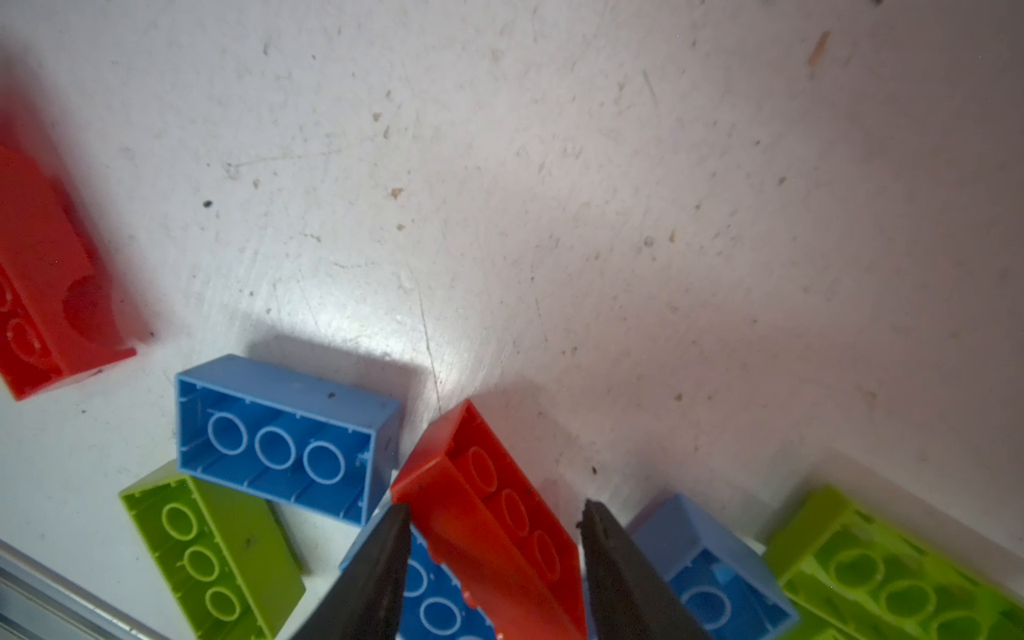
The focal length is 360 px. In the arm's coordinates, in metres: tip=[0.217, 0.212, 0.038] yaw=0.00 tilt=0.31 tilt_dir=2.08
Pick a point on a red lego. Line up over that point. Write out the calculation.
Red lego: at (481, 476)
Going straight down, the gripper lands at: (487, 522)
Error right in the picture ≈ -0.004 m
Error up in the picture ≈ 0.005 m
Picture right, in the arm's axes = (cos(yaw), sin(yaw)) = (cos(0.00), sin(0.00)) = (1.000, 0.000)
Picture up, in the arm's axes = (-sin(yaw), cos(yaw)) = (0.000, 1.000)
Move = error right × picture right + error up × picture up = -0.004 × (1.000, 0.000) + 0.005 × (0.000, 1.000) = (-0.004, 0.005) m
Target = tip + move = (0.217, 0.212) + (-0.004, 0.005) = (0.213, 0.217) m
Length of the move = √((-0.004)² + 0.005²) = 0.006 m
Lined up to begin with (within 0.02 m)? 0.006 < 0.02, so yes
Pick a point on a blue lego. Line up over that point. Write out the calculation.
Blue lego: at (438, 604)
Going straight down, the gripper lands at: (487, 522)
Error right in the picture ≈ -0.018 m
Error up in the picture ≈ -0.038 m
Picture right, in the arm's axes = (cos(yaw), sin(yaw)) = (cos(0.00), sin(0.00)) = (1.000, 0.000)
Picture up, in the arm's axes = (-sin(yaw), cos(yaw)) = (0.000, 1.000)
Move = error right × picture right + error up × picture up = -0.018 × (1.000, 0.000) + (-0.038) × (0.000, 1.000) = (-0.018, -0.038) m
Target = tip + move = (0.217, 0.212) + (-0.018, -0.038) = (0.199, 0.174) m
Length of the move = √((-0.018)² + (-0.038)²) = 0.042 m
Lined up to begin with (within 0.02 m)? 0.042 ≥ 0.02, so no
